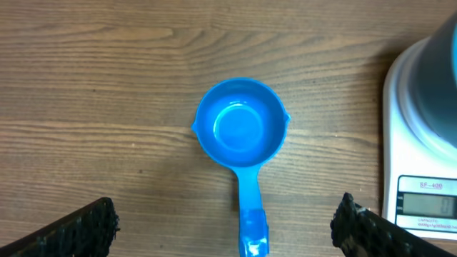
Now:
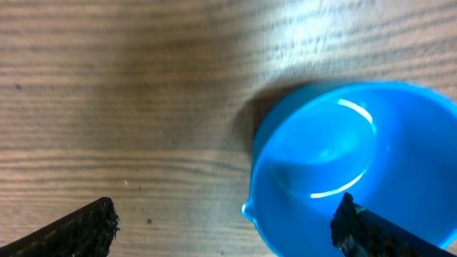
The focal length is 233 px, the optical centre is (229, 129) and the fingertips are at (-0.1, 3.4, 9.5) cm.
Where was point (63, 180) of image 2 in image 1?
[97, 141]
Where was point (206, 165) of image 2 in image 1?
[179, 136]
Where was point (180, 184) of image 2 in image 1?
[163, 147]
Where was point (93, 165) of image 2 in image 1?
[118, 133]
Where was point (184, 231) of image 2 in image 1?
[161, 179]
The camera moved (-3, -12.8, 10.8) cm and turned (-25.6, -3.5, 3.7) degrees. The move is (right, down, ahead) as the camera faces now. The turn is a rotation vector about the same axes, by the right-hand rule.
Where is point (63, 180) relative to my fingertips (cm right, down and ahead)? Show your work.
Same point in image 1: (97, 141)
Lens distortion: small
Corrected for the turn = (97, 141) rotated by (25.6, 3.5, -3.7) degrees = (104, 42)
Shift in y = 42 - 180 = -138 px
Pixels from centre = 42 - 129 = -87 px
Depth = (focal length · move down - pixels from centre · move ahead) / shift = (233 · (-12.8) - (-87) · 10.8) / (-138) = (-2982.4 - (-939.6)) / (-138) = -2042.8 / (-138) = 14.8 cm
Right of the camera ≈ -10.7 cm
Down from the camera ≈ 3.3 cm
From the fingertips = (right, down, depth) - fingertips = (-10.7, 3.3, 14.8) - (-0.1, 3.4, 9.5) = (-10.6, -0.1, 5.3) cm
Between the fingers? no
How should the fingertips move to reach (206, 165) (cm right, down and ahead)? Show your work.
Same point in image 1: (179, 136)
Lens distortion: small
Corrected for the turn = (179, 136) rotated by (25.6, 3.5, -3.7) degrees = (187, 30)
Shift in y = 30 - 165 = -135 px
Pixels from centre = 30 - 129 = -99 px
Depth = (focal length · move down - pixels from centre · move ahead) / shift = (233 · (-12.8) - (-99) · 10.8) / (-135) = (-2982.4 - (-1069.2)) / (-135) = -1913.2 / (-135) = 14.2 cm
Right of the camera = (x - centre x) · depth / focal length = (206 - 229) · 14.2 / 233 = -1.4 cm
Down from the camera = (y - centre y) · depth / focal length = (165 - 129) · 14.2 / 233 = 2.2 cm
From the fingertips = (right, down, depth) - fingertips = (-1.4, 2.2, 14.2) - (-0.1, 3.4, 9.5) = (-1.3, -1.2, 4.7) cm
Between the fingers? no
